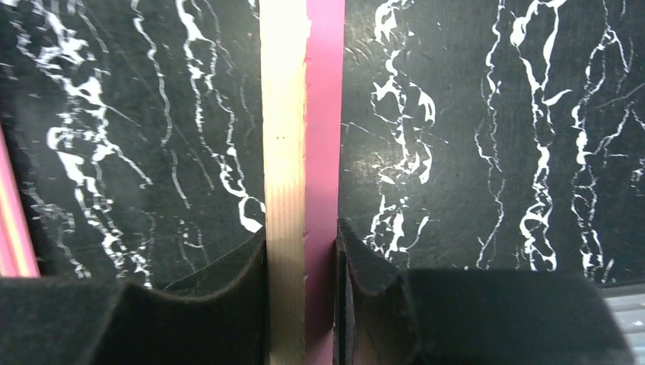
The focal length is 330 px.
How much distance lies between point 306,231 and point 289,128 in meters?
0.033

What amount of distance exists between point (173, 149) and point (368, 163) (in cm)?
16.8

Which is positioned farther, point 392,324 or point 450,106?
point 450,106

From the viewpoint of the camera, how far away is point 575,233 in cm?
31.0

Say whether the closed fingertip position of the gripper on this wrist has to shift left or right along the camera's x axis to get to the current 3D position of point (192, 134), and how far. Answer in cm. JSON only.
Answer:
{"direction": "left", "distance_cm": 10.3}

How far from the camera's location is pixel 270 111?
9.8 cm

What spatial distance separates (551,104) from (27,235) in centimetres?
47.9

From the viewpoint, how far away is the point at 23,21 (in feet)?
0.824

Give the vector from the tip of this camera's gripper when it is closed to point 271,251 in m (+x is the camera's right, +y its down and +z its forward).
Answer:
(-0.009, 0.003, -0.043)

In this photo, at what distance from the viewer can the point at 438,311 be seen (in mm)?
32

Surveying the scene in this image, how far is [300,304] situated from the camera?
110 mm

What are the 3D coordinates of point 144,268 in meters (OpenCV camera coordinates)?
(-0.173, 0.080, 0.316)

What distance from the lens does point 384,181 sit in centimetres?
29.3

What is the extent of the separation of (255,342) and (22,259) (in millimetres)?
337

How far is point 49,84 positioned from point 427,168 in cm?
32.2

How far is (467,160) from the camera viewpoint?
0.945ft

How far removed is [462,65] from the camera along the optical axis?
265 mm

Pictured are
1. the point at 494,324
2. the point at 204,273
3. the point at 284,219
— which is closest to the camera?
the point at 494,324

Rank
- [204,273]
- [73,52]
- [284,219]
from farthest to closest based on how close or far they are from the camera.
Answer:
[73,52] > [284,219] > [204,273]

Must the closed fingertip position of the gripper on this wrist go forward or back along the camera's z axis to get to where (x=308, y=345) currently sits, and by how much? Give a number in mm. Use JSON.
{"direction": "back", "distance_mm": 37}

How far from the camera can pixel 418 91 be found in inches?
10.64

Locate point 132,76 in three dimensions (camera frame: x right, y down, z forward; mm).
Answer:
(-154, -89, 264)

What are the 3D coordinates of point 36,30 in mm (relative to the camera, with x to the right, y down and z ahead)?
(-222, -121, 253)

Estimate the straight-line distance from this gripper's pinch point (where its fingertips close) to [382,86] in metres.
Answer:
0.165

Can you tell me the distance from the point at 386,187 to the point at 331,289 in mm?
191

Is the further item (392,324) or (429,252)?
(429,252)

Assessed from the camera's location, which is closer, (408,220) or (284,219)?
(284,219)
